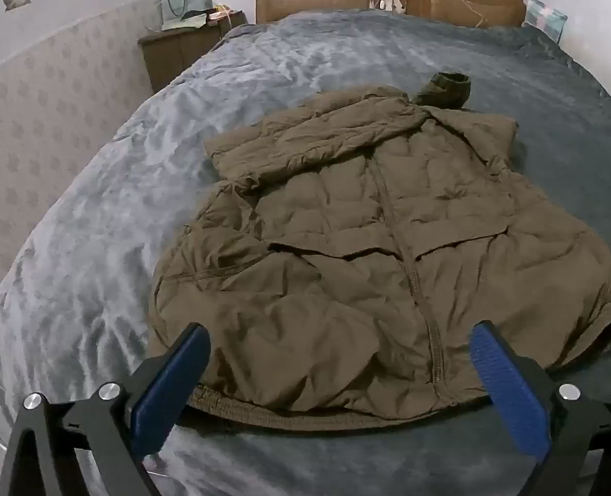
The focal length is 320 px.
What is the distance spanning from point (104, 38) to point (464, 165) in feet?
6.814

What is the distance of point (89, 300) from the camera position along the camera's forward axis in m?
0.348

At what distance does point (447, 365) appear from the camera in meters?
0.250

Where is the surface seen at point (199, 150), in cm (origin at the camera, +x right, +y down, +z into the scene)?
(-20.4, -18.2, 56.3)

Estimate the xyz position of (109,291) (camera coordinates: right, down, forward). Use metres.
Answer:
(-0.257, 0.057, 0.357)

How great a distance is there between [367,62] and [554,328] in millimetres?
966

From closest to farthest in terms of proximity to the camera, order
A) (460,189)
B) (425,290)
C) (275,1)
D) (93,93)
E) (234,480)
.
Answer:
(234,480) → (425,290) → (460,189) → (93,93) → (275,1)

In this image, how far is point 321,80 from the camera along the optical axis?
2.586ft

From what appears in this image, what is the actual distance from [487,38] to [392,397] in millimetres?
1861

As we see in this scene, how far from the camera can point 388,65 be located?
0.884 m

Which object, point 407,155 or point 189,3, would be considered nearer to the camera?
point 407,155

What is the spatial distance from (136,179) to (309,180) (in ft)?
1.069

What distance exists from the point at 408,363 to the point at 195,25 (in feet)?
7.059

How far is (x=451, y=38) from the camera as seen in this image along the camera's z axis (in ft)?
4.344

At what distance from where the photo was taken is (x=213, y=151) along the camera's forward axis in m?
0.506

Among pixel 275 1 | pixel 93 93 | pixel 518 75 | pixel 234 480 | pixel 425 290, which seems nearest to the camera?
pixel 234 480

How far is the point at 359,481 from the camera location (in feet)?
0.673

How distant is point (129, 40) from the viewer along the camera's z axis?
157.0cm

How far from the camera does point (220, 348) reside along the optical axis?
0.227 meters

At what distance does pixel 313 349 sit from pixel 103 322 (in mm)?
270

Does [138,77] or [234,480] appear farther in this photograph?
[138,77]

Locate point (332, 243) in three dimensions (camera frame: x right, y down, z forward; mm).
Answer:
(30, -5, 346)
